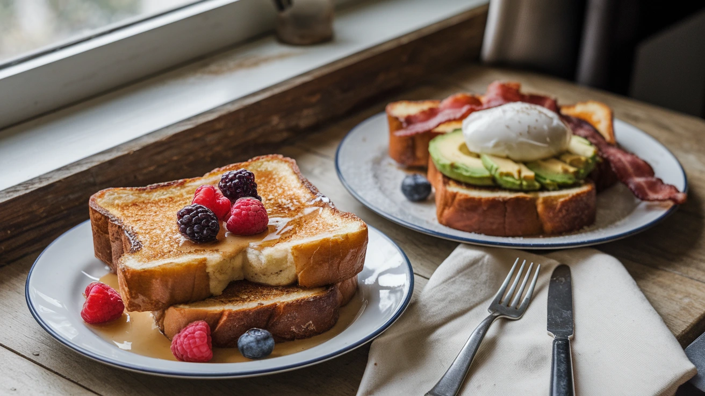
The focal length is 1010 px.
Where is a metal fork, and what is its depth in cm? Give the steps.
Location: (483, 326)
Opposite edges: (437, 395), (539, 264)
Span in pixels = √((539 - 437)² + (395 - 264)²) = 166 px
Real span ≈ 9.3 cm
Distance from the camera = focal length × real span / span in pixels = 1010 × 9.3 / 166 = 56.6 cm
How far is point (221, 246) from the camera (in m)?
0.579
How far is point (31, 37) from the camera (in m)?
0.800
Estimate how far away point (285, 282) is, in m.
0.587
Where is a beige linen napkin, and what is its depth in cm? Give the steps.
Location: (526, 343)
Opposite edges: (372, 346), (670, 334)
Span in pixels = √((670 - 372)² + (346 - 334)²) = 298 px
Real span ≈ 17.4 cm
Distance from the camera = focal length × real span / span in pixels = 1010 × 17.4 / 298 = 59.0 cm
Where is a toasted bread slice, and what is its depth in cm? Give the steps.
Location: (231, 257)
Opposite edges: (94, 244), (366, 231)
Span in pixels = √((366 - 94)² + (244 - 231)²) = 272 px
Real span ≈ 15.9 cm
Distance from the camera = focal length × real span / span in pixels = 1010 × 15.9 / 272 = 59.0 cm
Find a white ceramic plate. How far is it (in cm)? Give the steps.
Location: (79, 337)
Opposite edges: (28, 305), (400, 311)
Span in pixels = √((400 - 28)² + (311 - 305)²) = 372 px
Real span ≈ 21.6 cm
Distance from the camera = focal length × real span / span in pixels = 1010 × 21.6 / 372 = 58.6 cm
